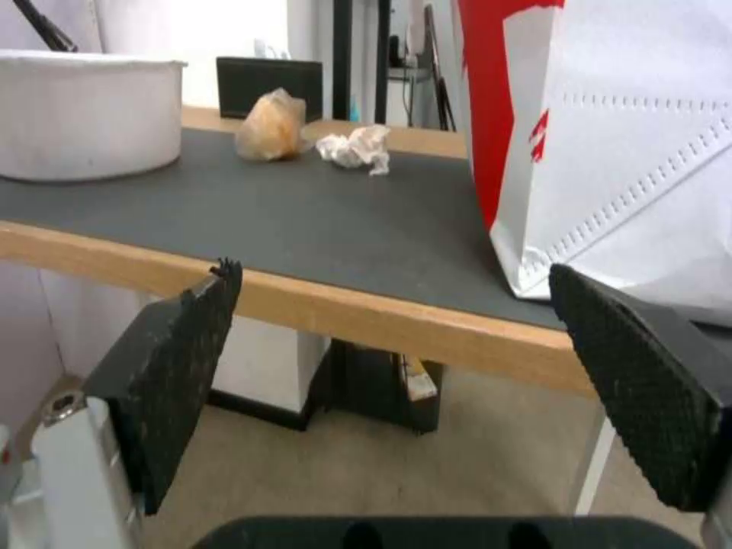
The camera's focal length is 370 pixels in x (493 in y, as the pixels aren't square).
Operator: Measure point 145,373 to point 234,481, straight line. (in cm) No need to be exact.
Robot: About 115 centimeters.
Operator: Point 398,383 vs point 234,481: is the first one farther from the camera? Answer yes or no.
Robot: Yes.
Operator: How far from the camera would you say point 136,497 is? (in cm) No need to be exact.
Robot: About 8 centimeters.
